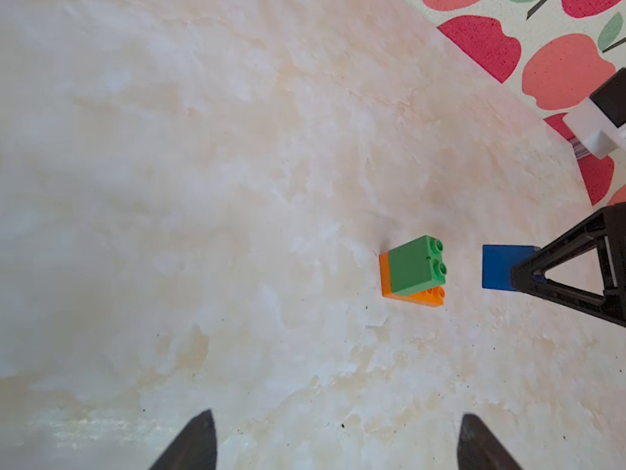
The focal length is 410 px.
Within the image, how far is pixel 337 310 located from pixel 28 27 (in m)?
0.23

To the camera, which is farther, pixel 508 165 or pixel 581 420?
pixel 508 165

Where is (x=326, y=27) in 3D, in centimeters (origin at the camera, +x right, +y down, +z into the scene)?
(1.3, -18.7, 37.9)

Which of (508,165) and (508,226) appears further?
(508,165)

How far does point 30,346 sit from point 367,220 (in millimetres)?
227

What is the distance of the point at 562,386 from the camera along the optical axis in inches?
17.42

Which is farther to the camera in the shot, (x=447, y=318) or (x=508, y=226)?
(x=508, y=226)

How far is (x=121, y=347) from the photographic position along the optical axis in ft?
0.65

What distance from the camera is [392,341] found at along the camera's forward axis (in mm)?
304

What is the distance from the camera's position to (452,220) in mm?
412

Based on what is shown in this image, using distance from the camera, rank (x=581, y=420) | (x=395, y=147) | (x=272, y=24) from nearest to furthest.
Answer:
(x=272, y=24), (x=395, y=147), (x=581, y=420)

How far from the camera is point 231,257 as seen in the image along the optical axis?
0.801ft

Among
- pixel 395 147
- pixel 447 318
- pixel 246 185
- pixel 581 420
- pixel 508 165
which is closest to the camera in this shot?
pixel 246 185

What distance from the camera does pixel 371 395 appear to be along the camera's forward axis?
0.908ft

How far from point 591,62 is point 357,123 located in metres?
0.56

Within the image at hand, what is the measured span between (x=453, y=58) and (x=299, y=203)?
0.40 meters

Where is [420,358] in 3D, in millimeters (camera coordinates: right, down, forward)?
(83, 87, 317)

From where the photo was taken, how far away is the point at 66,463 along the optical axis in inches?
6.81

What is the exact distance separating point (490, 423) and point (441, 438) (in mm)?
68

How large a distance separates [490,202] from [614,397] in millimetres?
295

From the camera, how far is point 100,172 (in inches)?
8.38

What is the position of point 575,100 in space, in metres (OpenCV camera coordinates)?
(0.506, -0.243, 0.737)

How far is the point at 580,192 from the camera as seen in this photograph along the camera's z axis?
72.3 cm
